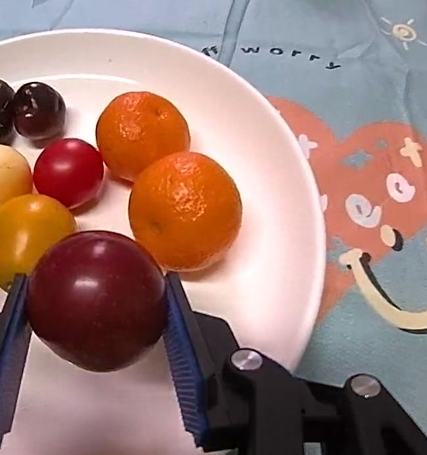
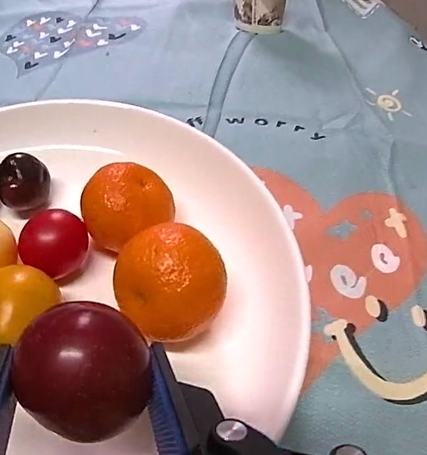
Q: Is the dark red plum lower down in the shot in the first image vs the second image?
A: no
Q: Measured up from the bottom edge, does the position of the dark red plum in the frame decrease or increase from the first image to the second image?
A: decrease
